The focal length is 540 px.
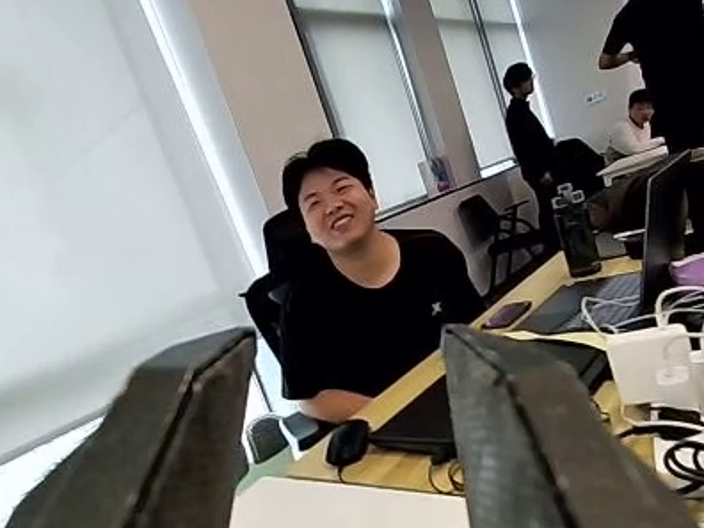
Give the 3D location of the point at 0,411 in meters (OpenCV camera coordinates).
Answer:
(-0.912, 0.384, 1.372)

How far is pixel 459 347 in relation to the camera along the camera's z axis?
0.294ft

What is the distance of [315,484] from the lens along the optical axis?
2.280 feet

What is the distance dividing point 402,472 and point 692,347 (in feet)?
1.165

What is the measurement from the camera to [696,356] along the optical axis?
1.732 feet

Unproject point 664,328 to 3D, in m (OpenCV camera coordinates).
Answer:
(0.326, 0.068, 0.567)

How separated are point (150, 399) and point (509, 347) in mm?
52

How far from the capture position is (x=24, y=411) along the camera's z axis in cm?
141.2

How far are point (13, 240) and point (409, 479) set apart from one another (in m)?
1.339

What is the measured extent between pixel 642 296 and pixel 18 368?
148.5cm

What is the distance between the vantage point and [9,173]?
151.2 cm

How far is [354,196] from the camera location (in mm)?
1044

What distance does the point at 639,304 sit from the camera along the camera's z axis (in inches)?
34.78

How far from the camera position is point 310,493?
673mm

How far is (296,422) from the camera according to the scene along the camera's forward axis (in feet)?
4.205

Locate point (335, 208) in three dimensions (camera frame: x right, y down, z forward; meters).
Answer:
(-0.032, -0.103, 1.034)
